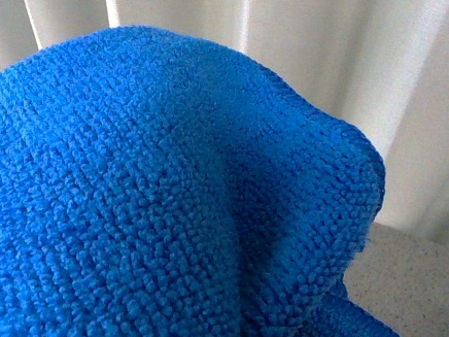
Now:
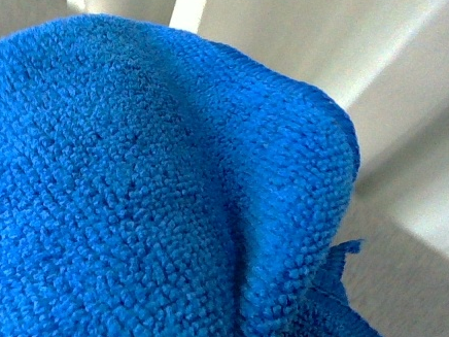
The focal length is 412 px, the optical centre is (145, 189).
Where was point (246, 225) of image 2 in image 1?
moved
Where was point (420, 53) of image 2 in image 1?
hidden
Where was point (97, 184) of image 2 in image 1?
moved
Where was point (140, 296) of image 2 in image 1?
moved
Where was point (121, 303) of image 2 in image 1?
moved
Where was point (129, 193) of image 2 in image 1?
moved
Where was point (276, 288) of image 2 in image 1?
moved
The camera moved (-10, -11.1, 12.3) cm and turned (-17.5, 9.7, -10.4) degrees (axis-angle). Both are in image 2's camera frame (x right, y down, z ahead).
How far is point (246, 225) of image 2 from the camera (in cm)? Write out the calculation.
Match in image 1: it moved, so can't triangulate
Depth ≈ 7.6 cm
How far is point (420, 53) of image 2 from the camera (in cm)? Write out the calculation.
Match in image 1: hidden, so can't triangulate
Depth ≈ 31.0 cm
